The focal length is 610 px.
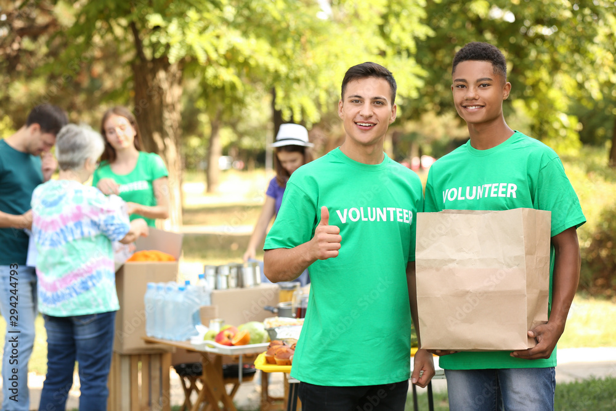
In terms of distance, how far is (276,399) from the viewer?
5.07 m

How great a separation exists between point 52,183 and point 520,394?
9.43 ft

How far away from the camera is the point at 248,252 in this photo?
16.6 ft

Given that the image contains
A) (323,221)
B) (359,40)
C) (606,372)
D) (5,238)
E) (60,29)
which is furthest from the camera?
(60,29)

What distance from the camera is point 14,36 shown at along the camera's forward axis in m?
11.8

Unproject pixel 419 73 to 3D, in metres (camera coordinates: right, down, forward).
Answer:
(1.71, -2.04, 9.41)

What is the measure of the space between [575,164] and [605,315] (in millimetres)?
5399

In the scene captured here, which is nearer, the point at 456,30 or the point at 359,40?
the point at 359,40

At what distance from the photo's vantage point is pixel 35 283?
14.5ft

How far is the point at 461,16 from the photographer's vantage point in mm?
11727

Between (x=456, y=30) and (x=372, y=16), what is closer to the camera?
(x=372, y=16)

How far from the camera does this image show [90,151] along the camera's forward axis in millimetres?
3738

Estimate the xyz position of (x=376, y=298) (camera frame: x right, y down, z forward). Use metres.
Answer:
(0.25, 0.34, 2.25)

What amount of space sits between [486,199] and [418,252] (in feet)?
1.16

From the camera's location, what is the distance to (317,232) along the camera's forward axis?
2.08 metres

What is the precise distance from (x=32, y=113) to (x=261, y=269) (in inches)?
84.2

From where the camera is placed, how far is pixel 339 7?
9219 mm

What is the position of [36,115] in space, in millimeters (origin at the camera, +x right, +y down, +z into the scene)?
(-1967, -651, 4422)

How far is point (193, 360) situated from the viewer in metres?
5.06

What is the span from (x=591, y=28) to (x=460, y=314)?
10416mm

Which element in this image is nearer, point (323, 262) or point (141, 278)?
point (323, 262)

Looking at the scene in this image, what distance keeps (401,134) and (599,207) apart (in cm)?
3122

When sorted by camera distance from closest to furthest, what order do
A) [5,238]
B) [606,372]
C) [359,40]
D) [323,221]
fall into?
[323,221]
[5,238]
[606,372]
[359,40]
